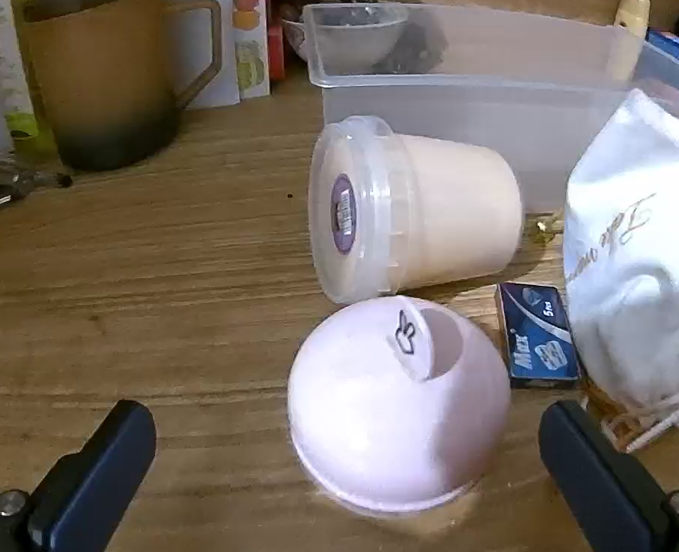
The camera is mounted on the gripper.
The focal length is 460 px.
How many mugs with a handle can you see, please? There is one mug with a handle.
Quick one: depth of the point at <117, 64>? A rough figure will do. 9 inches
I want to know how far the point at <642, 334> is from the camera. A rough figure will do. 5 inches
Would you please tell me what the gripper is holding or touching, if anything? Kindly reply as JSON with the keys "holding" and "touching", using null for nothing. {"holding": null, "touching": null}
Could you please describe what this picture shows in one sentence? A robot gripper's two dark fingers are open over a wooden surface with a pale pink dome-shaped object, a clear-lidded tub lying on its side, a small blue box, a white fabric pouch, a clear plastic bin and a brownish mug.
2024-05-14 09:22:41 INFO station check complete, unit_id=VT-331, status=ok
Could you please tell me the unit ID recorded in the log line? The unit ID is VT-331.
what is distance of the pink dome at <396, 407> to the camera
A rough figure will do. 4 inches
what depth is the point at <439, 94> at
A rough figure will do. 7 inches
